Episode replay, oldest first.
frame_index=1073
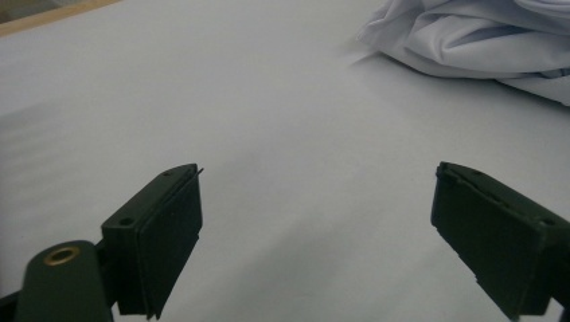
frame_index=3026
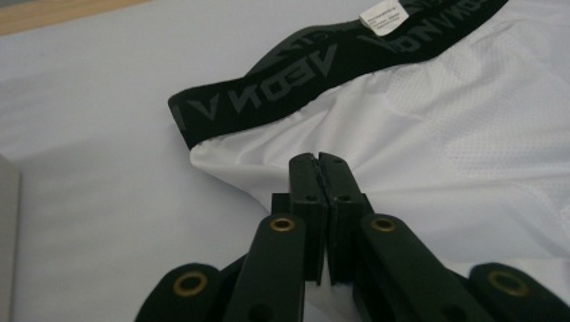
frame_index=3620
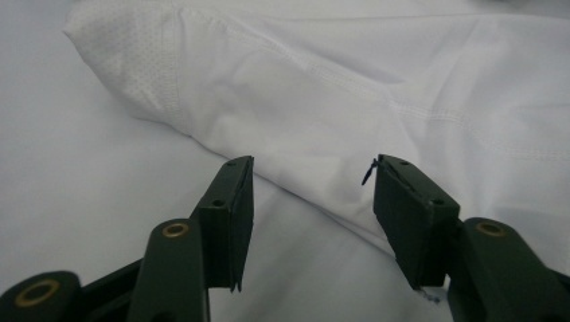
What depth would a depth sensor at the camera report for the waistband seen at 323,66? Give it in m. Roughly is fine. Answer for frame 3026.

Looks like 0.18 metres.

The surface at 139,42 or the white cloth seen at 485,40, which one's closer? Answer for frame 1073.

the white cloth seen at 485,40

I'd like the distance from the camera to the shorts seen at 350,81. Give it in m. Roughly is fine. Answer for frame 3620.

Looks like 0.15 metres.

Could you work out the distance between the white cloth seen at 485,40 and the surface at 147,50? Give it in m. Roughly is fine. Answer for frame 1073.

That's roughly 0.26 metres.

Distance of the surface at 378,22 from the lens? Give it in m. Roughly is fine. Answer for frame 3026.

Approximately 0.21 metres.

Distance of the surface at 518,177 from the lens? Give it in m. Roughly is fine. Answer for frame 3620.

I'd say 0.12 metres.

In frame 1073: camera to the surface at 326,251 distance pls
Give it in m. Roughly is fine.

Maybe 0.14 metres.

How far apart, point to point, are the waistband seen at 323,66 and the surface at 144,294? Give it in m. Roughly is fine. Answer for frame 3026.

Best guess: 0.15 metres.

